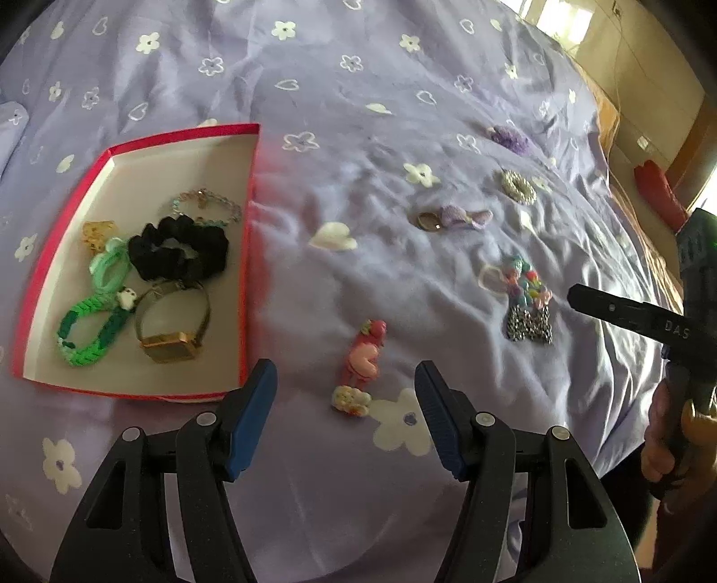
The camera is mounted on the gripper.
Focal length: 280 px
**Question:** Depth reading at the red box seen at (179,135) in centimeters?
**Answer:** 24.2 cm

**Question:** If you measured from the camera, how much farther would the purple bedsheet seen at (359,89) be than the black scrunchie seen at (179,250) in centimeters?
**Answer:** 18.9 cm

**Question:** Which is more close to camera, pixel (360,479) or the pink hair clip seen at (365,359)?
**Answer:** pixel (360,479)

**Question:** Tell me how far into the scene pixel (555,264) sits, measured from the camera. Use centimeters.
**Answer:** 24.1 cm

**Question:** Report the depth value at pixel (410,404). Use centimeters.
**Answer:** 14.8 cm

